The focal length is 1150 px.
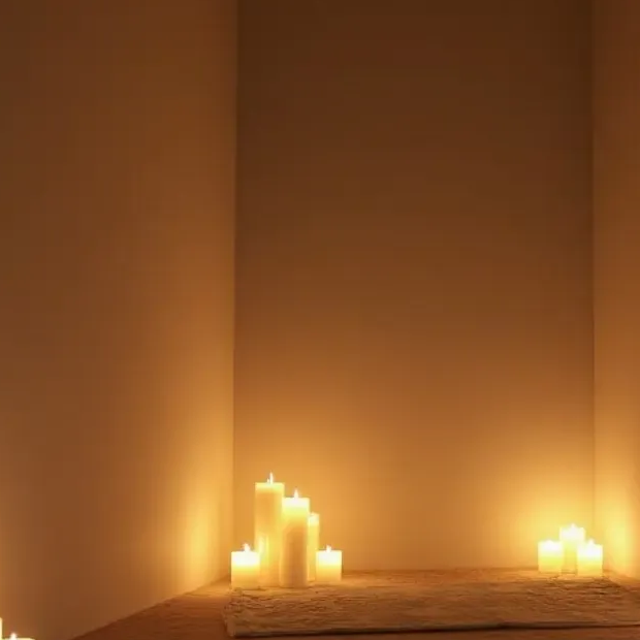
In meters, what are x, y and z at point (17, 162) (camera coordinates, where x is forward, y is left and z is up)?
(2.72, 0.71, 0.37)

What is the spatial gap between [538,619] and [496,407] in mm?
1226

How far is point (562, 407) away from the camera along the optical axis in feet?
13.6

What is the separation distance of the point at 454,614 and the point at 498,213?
1640 millimetres

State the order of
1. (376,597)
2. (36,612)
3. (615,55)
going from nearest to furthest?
(36,612) → (376,597) → (615,55)

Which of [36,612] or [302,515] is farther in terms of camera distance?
[302,515]

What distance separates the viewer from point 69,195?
2956 millimetres

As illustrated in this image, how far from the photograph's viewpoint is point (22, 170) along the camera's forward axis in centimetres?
274

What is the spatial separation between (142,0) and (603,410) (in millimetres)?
2107

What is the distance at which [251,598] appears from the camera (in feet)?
11.0

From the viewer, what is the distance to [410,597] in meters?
3.37

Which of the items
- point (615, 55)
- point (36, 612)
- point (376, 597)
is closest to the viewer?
point (36, 612)

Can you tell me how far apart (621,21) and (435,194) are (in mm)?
891

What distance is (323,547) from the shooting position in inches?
159

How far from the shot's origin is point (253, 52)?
4.20 meters

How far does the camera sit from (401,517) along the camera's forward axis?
4.06 m

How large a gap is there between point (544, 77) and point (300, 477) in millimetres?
1719

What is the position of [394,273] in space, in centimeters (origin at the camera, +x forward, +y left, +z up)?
(415, -27, 17)

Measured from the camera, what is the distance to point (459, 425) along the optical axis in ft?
13.5

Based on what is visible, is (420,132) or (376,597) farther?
(420,132)

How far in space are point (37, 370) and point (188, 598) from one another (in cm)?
100

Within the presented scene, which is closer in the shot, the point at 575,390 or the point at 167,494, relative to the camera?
the point at 167,494

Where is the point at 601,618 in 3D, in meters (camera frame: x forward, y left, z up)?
(3.02, -0.74, -0.79)
